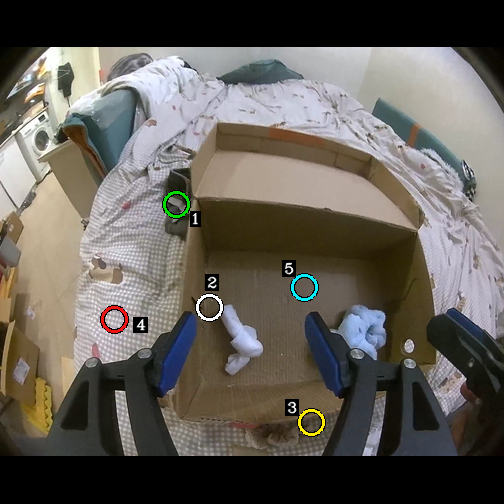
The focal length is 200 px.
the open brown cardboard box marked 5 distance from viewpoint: 256 mm
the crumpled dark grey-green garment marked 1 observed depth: 333 mm
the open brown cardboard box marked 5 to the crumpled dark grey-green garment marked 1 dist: 259 mm
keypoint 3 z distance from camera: 164 mm
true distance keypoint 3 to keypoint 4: 296 mm
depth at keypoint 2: 230 mm
